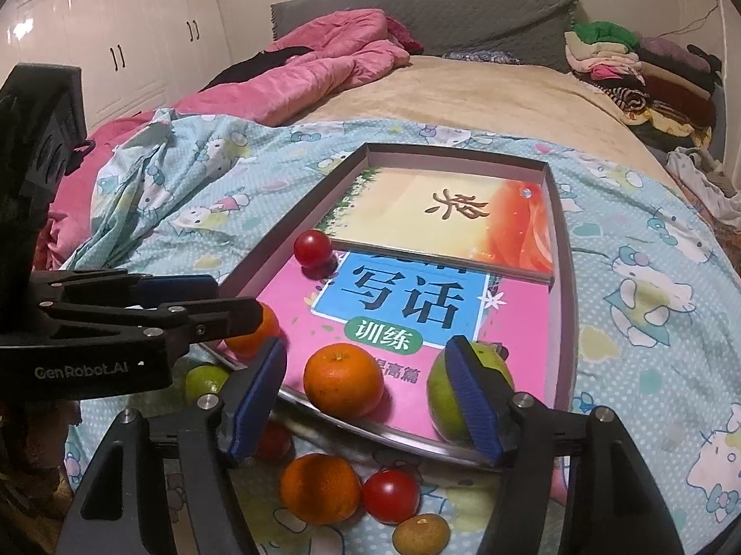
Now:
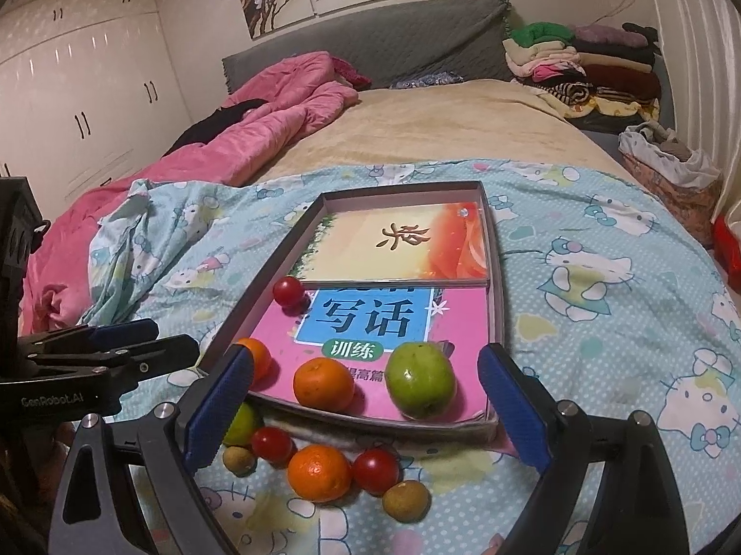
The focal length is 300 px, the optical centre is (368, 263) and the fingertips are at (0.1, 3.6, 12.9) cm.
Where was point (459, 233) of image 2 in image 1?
[522, 215]
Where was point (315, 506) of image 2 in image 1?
[309, 523]
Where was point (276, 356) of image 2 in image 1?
[286, 326]
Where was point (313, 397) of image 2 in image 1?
[330, 398]
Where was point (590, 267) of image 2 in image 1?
[656, 286]
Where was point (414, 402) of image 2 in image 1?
[457, 420]
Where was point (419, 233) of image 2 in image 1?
[476, 206]
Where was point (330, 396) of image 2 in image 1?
[352, 400]
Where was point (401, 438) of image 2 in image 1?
[430, 462]
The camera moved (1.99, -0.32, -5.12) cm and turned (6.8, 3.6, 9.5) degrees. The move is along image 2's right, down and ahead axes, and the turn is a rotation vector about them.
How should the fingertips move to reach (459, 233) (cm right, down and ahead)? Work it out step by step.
Match in image 1: (522, 215)
Lens distortion: too large to triangulate
Depth by eye ≈ 30.3 cm
Right of the camera ≈ 9.6 cm
Down from the camera ≈ -3.1 cm
From the fingertips = (right, down, depth) - fingertips = (9.6, -3.1, 30.3) - (0.1, 3.6, 12.9) = (9.5, -6.7, 17.4) cm
Is that point where the fingertips would close? no
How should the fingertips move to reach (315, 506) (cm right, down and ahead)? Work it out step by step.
Match in image 1: (309, 523)
Lens distortion: too large to triangulate
Depth by eye ≈ 14.3 cm
Right of the camera ≈ -3.4 cm
Down from the camera ≈ 15.6 cm
From the fingertips = (right, down, depth) - fingertips = (-3.4, 15.6, 14.3) - (0.1, 3.6, 12.9) = (-3.5, 12.0, 1.4) cm
Is that point where the fingertips would close? no
